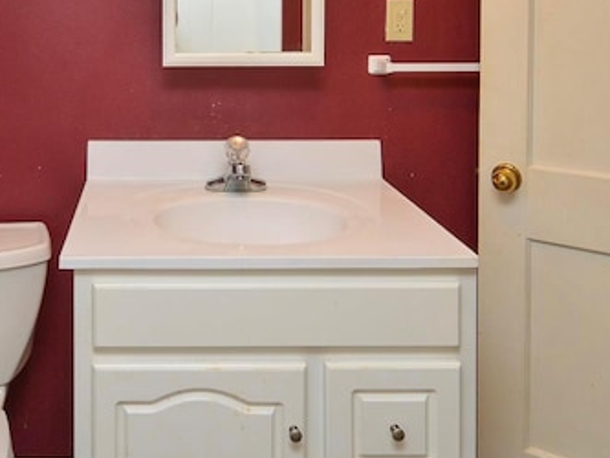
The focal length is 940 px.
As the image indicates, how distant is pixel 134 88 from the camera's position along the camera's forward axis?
208cm

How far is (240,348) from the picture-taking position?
1406 millimetres

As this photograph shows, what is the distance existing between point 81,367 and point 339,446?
0.41m

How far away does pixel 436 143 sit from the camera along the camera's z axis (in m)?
2.17

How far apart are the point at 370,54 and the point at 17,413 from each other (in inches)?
45.9

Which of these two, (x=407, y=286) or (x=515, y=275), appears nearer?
(x=407, y=286)

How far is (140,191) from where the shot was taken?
1.94 meters

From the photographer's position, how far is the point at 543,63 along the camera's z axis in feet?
6.27

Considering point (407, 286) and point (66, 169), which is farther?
point (66, 169)

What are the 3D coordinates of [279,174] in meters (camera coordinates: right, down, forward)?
(-0.06, -0.12, 2.11)

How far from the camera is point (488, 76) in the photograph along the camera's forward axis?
1.99m

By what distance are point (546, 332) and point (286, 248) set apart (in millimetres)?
758

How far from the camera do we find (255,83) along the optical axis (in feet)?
6.92

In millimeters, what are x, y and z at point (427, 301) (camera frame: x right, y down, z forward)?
(184, 109, 1419)

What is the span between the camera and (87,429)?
1388mm

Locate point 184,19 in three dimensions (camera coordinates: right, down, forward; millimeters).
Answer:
(-264, -457, 2028)

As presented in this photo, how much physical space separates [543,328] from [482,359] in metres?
0.16

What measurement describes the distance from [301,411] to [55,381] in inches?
36.8

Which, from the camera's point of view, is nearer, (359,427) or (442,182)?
(359,427)

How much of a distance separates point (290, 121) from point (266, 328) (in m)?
0.83

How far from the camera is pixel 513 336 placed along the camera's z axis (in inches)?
78.0
